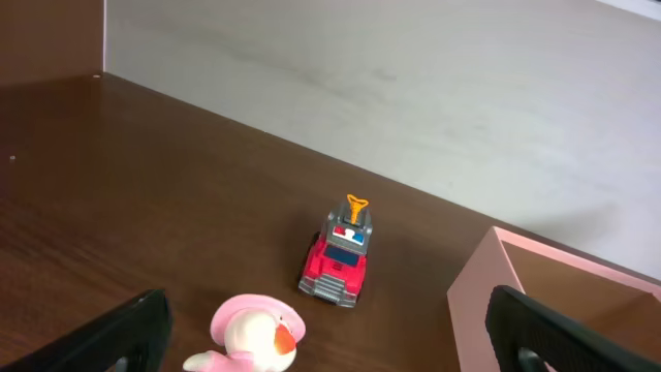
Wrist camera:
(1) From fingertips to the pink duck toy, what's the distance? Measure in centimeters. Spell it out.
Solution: fifteen centimetres
